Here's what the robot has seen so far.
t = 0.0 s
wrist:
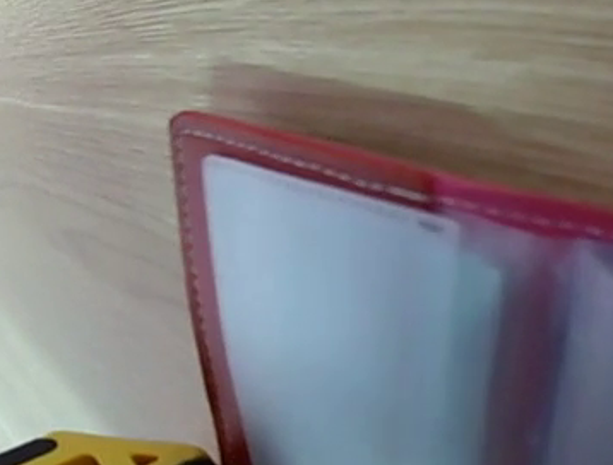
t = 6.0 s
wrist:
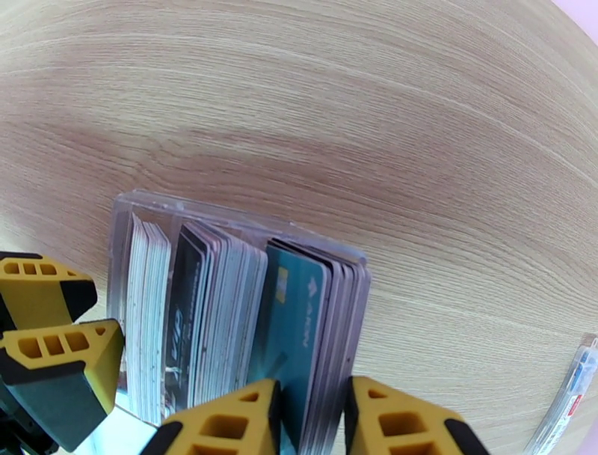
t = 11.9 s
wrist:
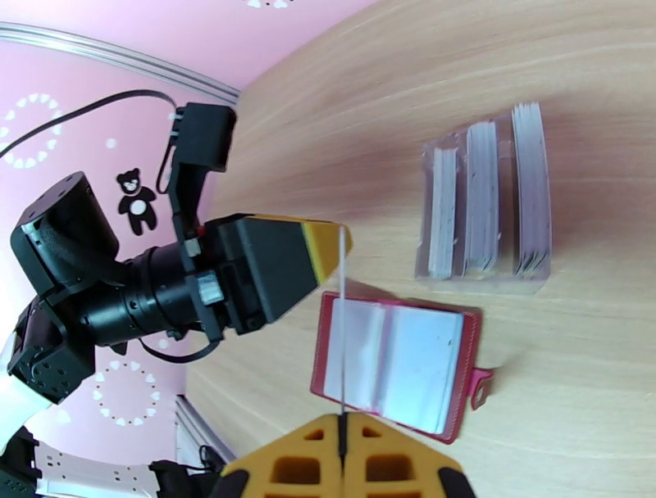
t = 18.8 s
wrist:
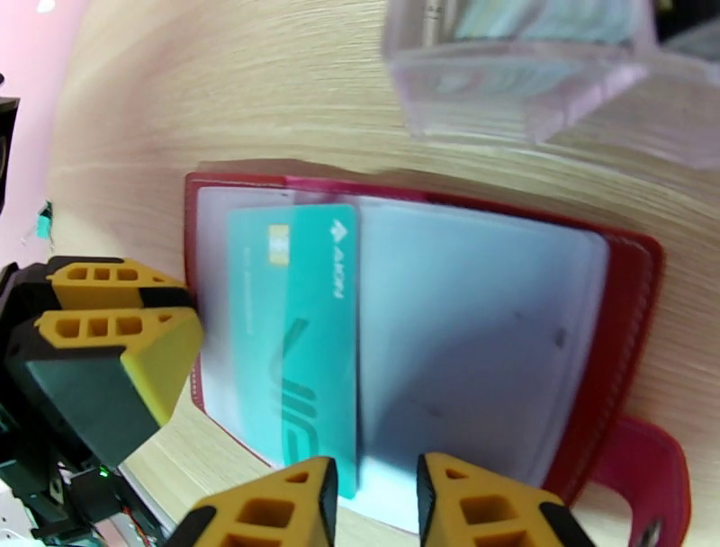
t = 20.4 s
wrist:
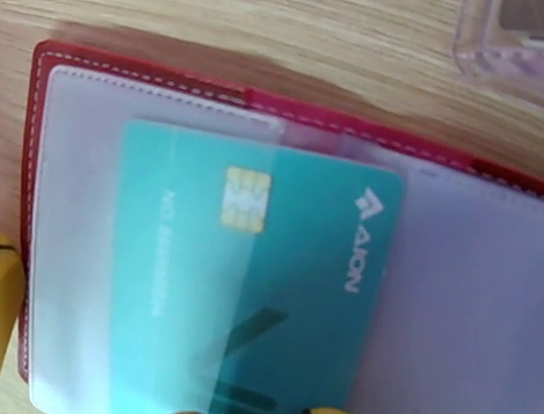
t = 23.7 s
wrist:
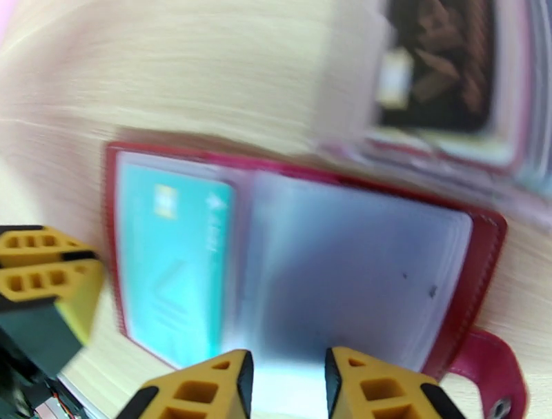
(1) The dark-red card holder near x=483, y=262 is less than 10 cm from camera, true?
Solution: yes
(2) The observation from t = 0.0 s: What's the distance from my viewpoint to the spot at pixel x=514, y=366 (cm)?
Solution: 8.1 cm
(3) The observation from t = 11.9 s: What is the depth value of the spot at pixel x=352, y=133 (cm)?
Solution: 38.2 cm
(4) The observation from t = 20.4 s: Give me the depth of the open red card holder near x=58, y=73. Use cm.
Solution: 10.1 cm
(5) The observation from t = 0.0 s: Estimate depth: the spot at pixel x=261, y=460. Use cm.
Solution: 13.4 cm
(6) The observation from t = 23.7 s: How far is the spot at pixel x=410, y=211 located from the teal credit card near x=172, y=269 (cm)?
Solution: 8.4 cm
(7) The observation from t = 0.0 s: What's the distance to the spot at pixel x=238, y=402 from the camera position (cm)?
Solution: 13.6 cm
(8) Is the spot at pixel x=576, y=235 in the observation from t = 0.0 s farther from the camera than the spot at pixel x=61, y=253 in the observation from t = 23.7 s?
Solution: no
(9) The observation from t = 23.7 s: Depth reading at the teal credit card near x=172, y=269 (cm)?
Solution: 10.1 cm
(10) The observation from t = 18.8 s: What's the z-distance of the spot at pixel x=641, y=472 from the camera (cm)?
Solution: 6.6 cm
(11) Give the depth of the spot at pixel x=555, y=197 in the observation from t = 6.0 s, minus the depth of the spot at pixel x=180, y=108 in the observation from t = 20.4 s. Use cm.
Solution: 8.1 cm
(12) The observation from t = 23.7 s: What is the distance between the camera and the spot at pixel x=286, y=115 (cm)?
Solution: 8.8 cm
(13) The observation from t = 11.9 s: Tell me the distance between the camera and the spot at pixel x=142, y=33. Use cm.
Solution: 49.5 cm
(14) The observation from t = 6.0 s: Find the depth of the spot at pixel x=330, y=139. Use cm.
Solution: 15.8 cm
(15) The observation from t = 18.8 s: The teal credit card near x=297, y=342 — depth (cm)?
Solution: 10.5 cm
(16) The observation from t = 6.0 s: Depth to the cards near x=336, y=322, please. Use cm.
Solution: 8.3 cm
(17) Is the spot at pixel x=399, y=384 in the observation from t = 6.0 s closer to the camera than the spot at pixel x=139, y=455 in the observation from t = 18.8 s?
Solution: yes
